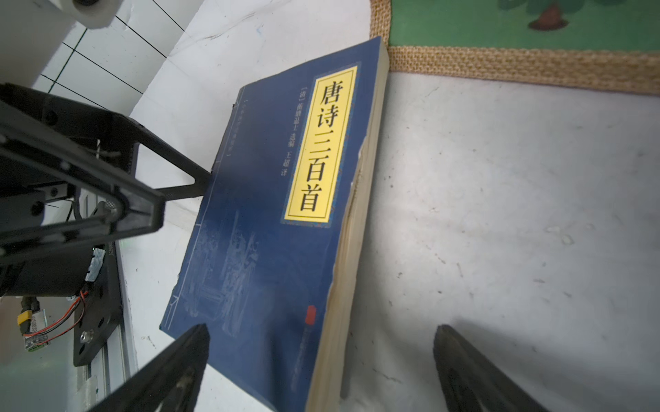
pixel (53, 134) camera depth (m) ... 0.081
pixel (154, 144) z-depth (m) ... 0.174
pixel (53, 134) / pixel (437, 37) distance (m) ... 0.177
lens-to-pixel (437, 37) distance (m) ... 0.128
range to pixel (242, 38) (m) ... 0.283
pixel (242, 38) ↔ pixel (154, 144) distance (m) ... 0.187
